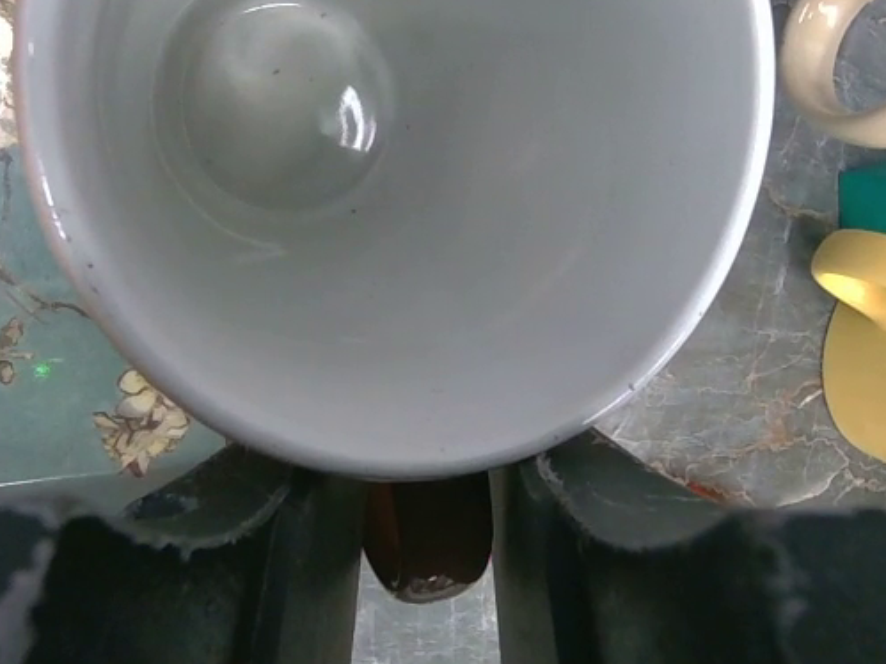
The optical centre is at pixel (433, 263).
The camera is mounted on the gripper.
### Tell me where the mug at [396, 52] is, measured from the fingertips: x, y, z in cm, camera axes x right, y up, z backward.
(-0.5, 5.8, 0.7)

